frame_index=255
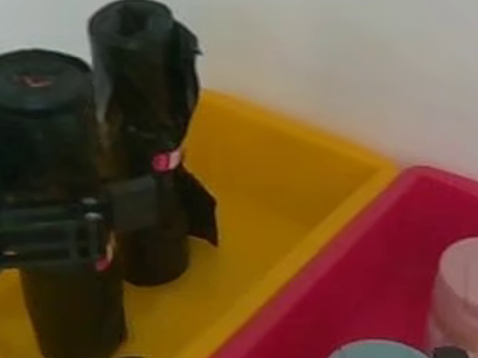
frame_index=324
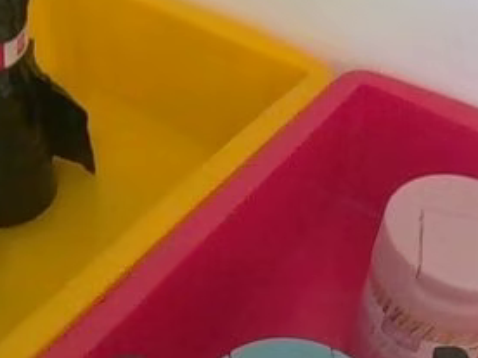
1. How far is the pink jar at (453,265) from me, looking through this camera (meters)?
0.197 m
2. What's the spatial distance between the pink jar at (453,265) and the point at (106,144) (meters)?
0.205 m
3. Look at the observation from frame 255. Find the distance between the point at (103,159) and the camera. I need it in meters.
0.269 m
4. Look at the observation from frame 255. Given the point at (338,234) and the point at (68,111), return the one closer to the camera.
The point at (68,111)
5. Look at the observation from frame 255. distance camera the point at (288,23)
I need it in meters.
0.426 m
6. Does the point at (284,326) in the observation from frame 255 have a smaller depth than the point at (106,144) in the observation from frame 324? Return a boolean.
True
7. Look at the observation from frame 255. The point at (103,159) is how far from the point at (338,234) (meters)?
0.130 m
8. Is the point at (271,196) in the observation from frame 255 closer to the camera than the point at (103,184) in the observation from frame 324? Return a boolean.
False
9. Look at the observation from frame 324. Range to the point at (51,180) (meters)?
0.310 m
